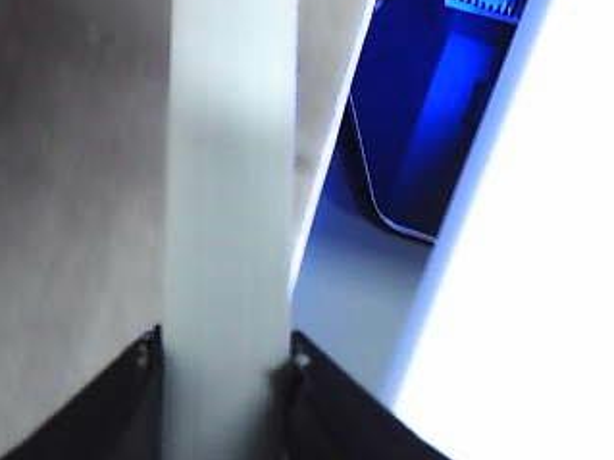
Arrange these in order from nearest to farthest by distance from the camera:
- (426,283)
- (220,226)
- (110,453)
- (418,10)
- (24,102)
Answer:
(110,453)
(220,226)
(24,102)
(426,283)
(418,10)

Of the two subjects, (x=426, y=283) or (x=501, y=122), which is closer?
(x=501, y=122)

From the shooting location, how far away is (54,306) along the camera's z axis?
0.805 ft

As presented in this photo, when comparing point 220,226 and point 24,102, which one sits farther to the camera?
point 24,102

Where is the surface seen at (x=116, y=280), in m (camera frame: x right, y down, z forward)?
(-0.054, 0.014, 0.244)

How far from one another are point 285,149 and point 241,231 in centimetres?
1.2

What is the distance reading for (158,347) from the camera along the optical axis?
0.406 ft

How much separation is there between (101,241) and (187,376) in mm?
133

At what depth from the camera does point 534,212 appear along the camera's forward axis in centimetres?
24.3

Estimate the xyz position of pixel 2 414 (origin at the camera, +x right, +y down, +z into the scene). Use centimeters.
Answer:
(-8.9, 5.5, 25.3)

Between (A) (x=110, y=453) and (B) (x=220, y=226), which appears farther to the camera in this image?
(B) (x=220, y=226)

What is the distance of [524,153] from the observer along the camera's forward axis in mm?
239

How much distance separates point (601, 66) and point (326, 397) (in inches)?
6.20

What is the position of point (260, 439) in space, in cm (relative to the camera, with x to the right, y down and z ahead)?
(-0.6, 2.8, 11.7)

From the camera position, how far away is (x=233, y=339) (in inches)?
4.56

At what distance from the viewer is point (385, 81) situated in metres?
0.894

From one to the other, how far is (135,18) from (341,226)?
2.452 feet

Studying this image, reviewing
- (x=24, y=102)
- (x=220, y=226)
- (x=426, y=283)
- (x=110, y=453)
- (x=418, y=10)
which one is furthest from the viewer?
(x=418, y=10)

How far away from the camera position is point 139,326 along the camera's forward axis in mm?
247

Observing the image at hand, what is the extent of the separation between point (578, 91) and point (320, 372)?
5.82 inches

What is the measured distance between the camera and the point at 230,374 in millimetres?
116

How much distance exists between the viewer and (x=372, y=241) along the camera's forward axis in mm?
969

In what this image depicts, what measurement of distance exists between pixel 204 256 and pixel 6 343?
15.5cm
